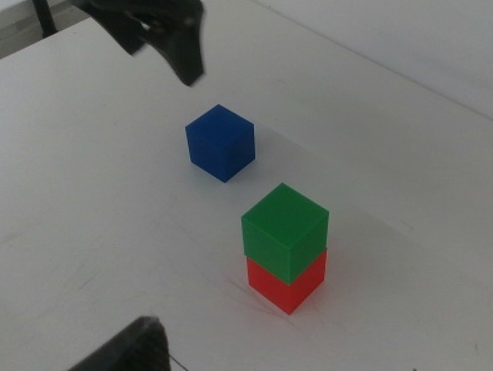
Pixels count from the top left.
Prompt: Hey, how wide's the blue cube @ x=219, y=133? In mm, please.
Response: 74

